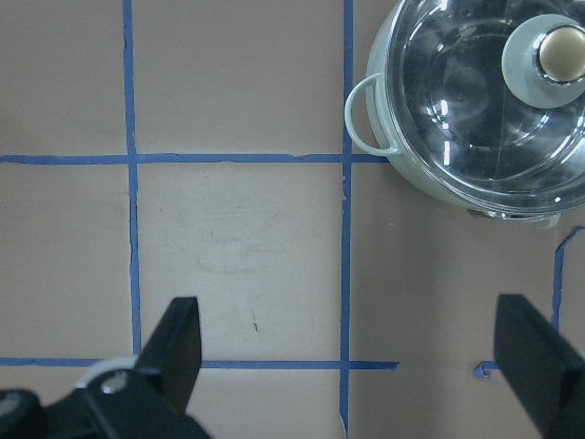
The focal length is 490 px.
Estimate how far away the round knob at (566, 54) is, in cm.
33.9
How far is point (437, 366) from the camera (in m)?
0.566
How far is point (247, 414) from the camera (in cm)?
57.5
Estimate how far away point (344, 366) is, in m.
0.568
